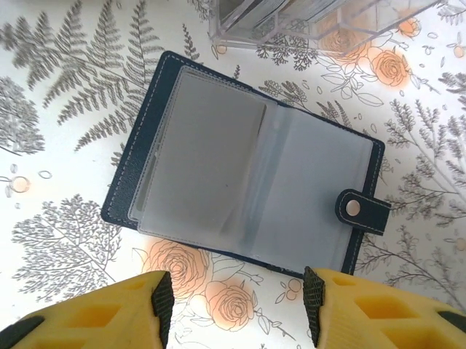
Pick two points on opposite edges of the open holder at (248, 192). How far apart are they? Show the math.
Real size ≈ 16.3 cm
Edge pixels: (131, 133), (382, 231)
Size in the image = sqrt((382 - 131)^2 + (231 - 133)^2) = 269 px
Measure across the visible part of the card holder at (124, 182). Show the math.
Real size ≈ 16.3 cm
Edge pixels: (130, 133), (383, 232)
Size in the image = sqrt((383 - 130)^2 + (232 - 133)^2) = 272 px
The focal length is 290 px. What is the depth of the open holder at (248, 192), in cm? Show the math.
Distance from the camera = focal length * real size / size in the image = 290 * 16.3 / 269 = 17.6 cm
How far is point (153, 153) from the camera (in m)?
0.16
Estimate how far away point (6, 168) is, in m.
0.16
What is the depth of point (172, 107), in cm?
16.5
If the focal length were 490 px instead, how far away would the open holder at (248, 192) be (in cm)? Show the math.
Distance from the camera = focal length * real size / size in the image = 490 * 16.3 / 269 = 29.7 cm
